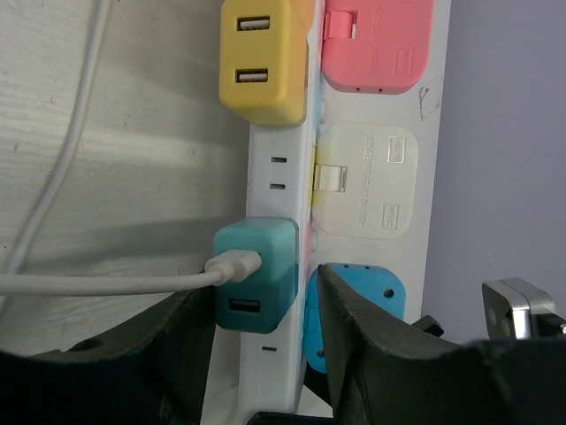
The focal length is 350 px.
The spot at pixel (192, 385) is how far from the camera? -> 10.3 cm.
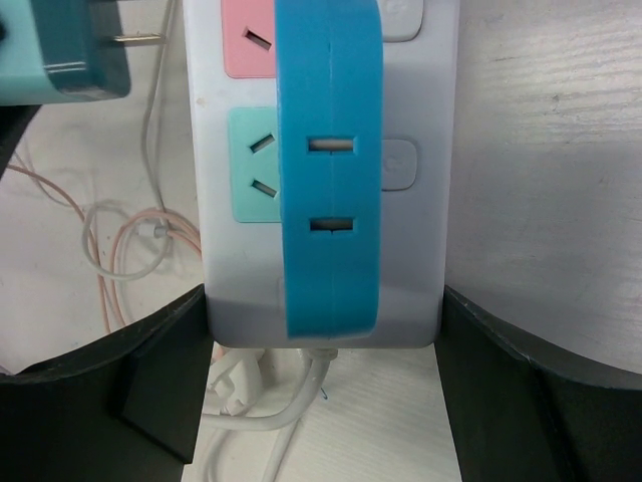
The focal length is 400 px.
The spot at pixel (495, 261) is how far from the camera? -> 13.4 cm.
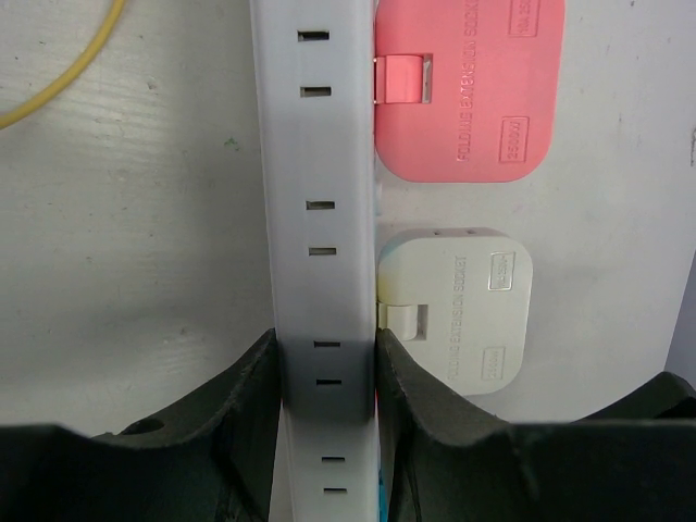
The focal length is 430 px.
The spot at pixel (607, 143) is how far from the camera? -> 33.0 cm.
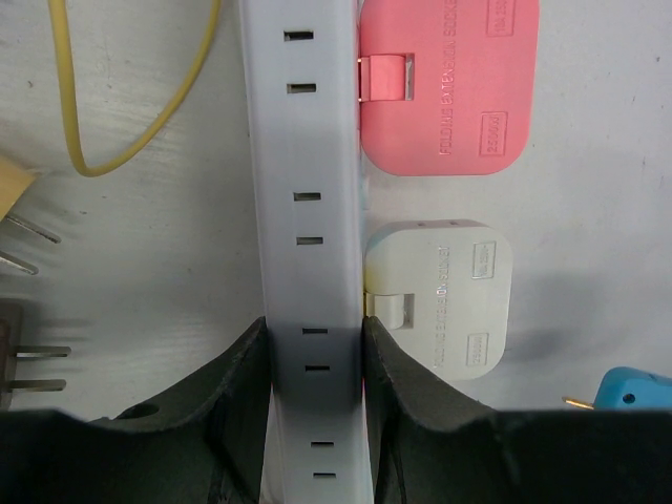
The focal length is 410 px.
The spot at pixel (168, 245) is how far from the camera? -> 16.7 cm.
